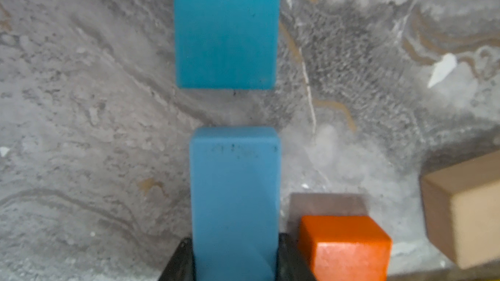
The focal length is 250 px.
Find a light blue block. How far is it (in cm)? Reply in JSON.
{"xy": [240, 258], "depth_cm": 8.0}
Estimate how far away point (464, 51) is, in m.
0.086
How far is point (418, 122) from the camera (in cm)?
9.1
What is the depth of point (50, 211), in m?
0.089
